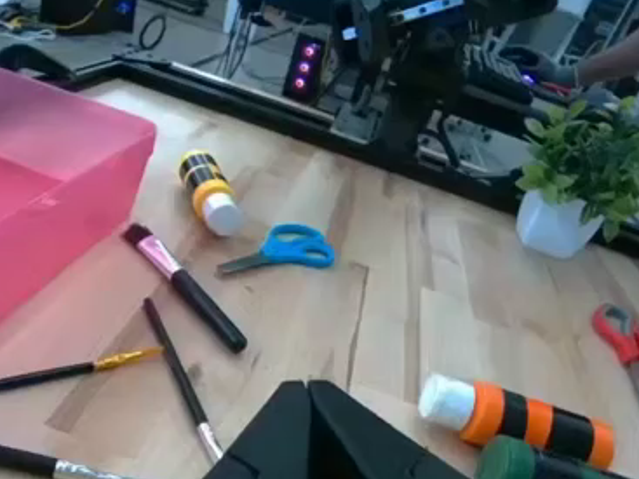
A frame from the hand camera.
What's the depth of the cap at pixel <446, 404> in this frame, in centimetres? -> Close to 30.4 centimetres.
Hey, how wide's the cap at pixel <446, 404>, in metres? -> 0.028 metres or so.
